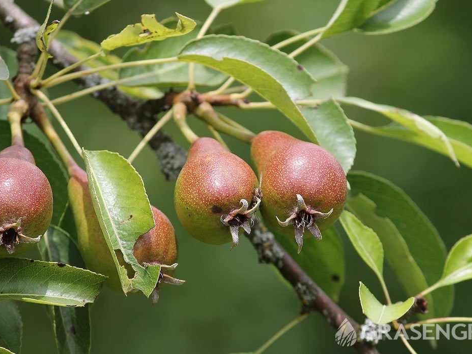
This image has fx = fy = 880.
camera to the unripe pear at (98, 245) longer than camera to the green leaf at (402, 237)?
no
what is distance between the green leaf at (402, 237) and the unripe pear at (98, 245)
Around 160 mm.
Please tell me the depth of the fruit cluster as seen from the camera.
334 mm, roughly.
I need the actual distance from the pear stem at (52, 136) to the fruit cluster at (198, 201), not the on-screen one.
It's about 91 mm.
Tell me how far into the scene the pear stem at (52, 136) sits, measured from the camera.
The camera is 391 mm from the pear stem at (52, 136).
